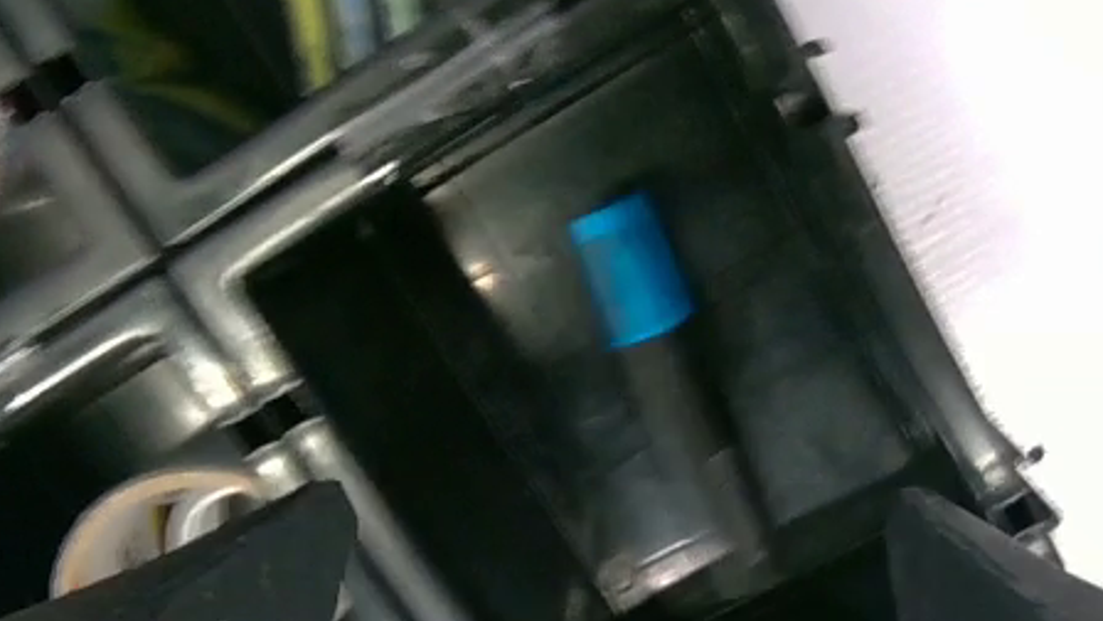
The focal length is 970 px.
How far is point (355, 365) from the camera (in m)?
0.209
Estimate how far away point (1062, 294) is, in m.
0.257
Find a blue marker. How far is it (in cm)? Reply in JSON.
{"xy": [643, 299], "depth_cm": 24.8}
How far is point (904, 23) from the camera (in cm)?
23.8
